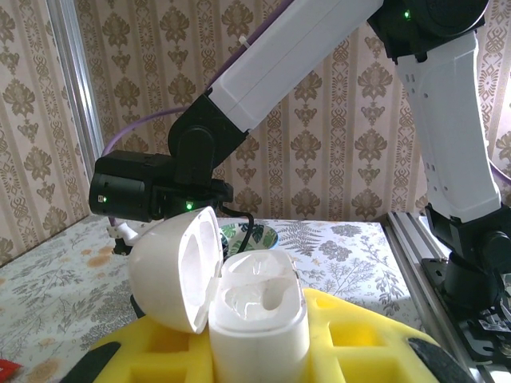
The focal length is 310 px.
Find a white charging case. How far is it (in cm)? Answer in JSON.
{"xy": [249, 297], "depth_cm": 6.6}
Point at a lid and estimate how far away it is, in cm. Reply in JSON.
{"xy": [174, 266], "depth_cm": 5.6}
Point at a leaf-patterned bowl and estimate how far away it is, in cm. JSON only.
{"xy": [265, 237], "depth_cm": 55.1}
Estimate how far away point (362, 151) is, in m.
0.683
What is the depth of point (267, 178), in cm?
74.5
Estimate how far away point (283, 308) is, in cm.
6.1
